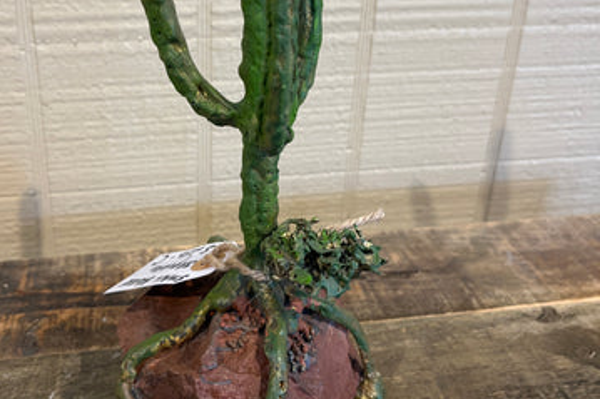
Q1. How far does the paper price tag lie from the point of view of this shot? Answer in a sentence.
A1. The depth is 42.3 cm.

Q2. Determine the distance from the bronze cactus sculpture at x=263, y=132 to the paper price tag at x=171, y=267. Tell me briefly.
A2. approx 7.8 cm

